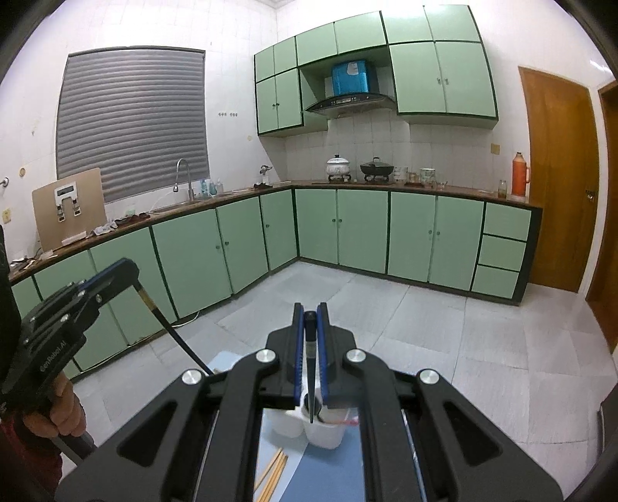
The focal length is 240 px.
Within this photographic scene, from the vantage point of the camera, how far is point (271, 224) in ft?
6.794

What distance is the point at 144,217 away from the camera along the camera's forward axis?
4.093 feet

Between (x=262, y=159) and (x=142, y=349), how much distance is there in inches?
88.20

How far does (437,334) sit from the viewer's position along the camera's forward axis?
123.9 centimetres

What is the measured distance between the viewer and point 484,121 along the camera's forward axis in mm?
1195

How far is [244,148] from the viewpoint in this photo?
2296 mm

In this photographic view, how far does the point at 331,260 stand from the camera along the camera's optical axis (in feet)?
7.351

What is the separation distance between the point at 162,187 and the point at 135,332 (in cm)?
119.0

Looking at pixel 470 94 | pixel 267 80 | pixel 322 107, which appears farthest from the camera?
pixel 267 80

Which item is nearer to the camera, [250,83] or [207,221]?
[207,221]

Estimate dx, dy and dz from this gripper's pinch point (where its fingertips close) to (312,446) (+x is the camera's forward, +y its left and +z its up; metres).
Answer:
(0.201, -0.003, -0.325)

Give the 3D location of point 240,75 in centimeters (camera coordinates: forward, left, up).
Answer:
(198.2, 76.4, 194.4)

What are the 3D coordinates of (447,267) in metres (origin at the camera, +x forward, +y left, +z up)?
(1.586, -1.041, -0.116)

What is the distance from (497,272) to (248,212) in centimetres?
198.2

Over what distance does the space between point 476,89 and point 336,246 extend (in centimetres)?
181.1

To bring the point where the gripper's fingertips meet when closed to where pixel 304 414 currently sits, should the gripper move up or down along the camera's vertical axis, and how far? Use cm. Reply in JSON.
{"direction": "down", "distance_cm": 21.0}

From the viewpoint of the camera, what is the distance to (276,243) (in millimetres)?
2158

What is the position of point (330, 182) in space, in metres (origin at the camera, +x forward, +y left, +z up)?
(2.124, -0.192, 0.653)

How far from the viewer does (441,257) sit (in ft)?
5.230

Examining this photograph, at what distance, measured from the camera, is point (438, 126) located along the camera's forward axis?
1682 millimetres

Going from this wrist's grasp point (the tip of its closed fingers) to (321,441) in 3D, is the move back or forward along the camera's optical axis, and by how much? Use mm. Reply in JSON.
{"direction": "forward", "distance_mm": 183}

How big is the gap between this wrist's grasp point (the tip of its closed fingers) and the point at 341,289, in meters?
1.792

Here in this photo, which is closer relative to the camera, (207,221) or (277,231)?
(207,221)

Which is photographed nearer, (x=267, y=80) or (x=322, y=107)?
(x=322, y=107)

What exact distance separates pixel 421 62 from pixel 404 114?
47.9 cm

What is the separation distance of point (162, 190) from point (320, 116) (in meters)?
1.703

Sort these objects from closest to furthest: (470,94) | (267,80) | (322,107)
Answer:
1. (470,94)
2. (322,107)
3. (267,80)
